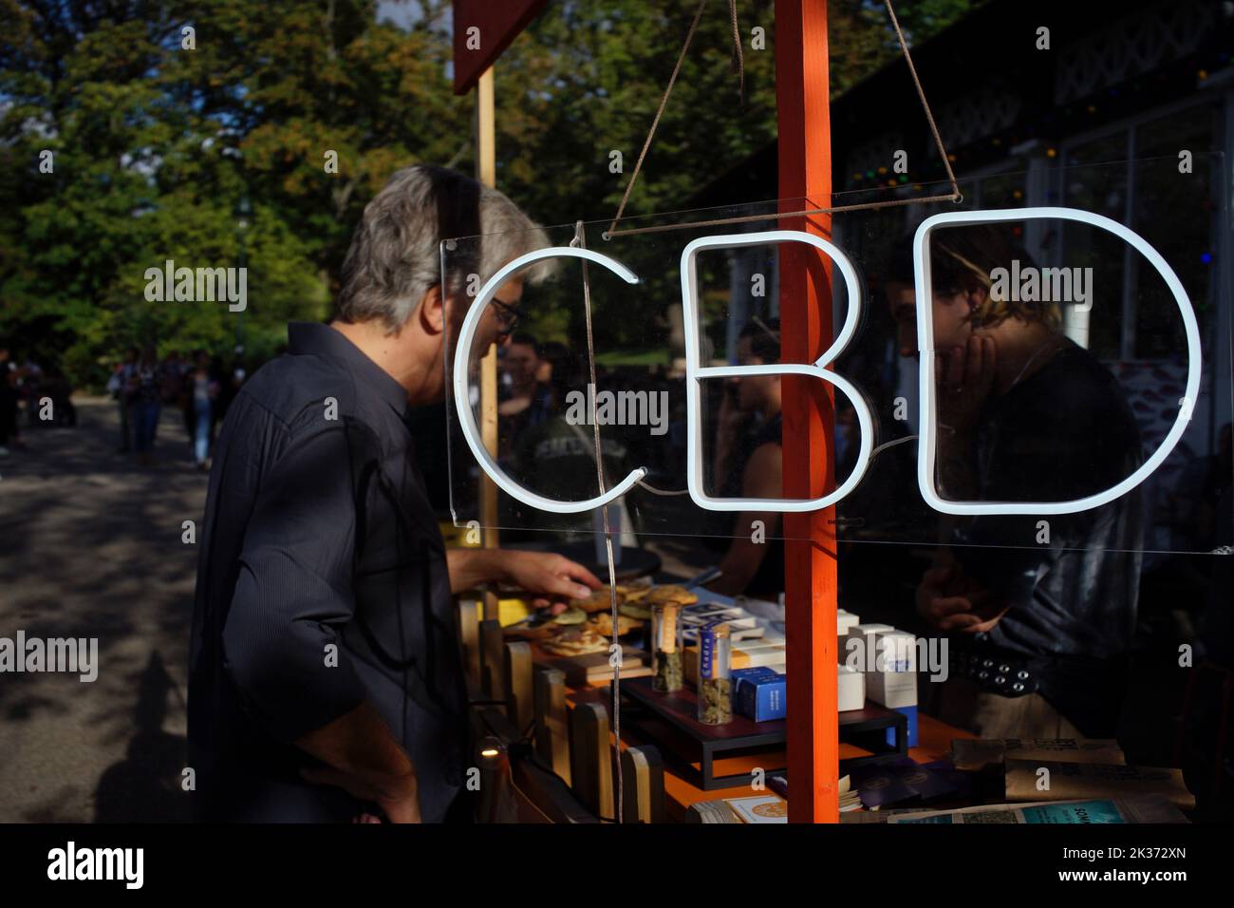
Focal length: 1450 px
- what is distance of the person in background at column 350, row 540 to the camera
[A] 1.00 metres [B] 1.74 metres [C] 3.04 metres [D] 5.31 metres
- B
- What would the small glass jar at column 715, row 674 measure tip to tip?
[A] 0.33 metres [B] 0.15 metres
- B
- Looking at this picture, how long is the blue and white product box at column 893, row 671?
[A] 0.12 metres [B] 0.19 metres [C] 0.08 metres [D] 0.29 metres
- A
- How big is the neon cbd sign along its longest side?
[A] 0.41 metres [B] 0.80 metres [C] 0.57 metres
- B
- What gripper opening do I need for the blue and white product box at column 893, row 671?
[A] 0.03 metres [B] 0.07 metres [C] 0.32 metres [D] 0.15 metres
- B
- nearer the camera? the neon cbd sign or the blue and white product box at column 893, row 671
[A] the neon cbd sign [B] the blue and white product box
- A
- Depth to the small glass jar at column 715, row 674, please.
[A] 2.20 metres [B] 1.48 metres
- A
